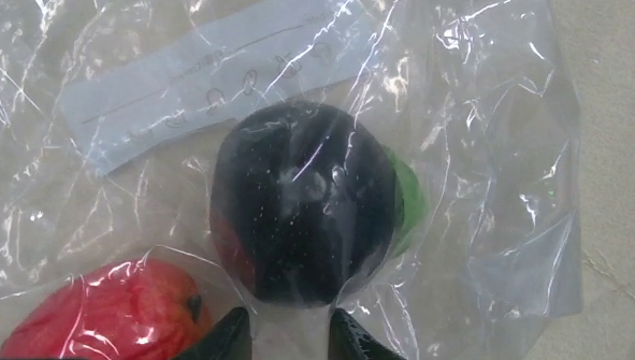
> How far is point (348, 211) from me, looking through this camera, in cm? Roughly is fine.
12
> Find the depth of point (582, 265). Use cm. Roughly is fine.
20
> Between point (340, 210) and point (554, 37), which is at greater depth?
point (554, 37)
